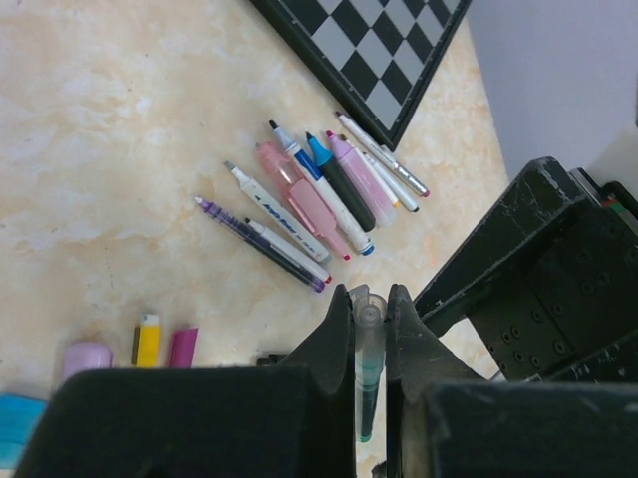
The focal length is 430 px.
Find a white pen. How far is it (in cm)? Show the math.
Location: (290, 253)
Opposite edges: (245, 219), (330, 281)
Size in pixels = √((330 − 245)² + (281 − 219)²) = 105 px
Physical size ≈ 8.5 cm
Distance = focal length × physical size ÷ size in pixels = 430 × 8.5 ÷ 105 = 34.8 cm
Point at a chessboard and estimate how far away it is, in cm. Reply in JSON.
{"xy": [370, 44], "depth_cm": 40.9}
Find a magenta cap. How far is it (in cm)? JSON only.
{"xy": [182, 353], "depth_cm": 26.6}
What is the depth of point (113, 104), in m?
0.266
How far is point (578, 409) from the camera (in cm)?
3.3
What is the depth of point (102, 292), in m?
0.249
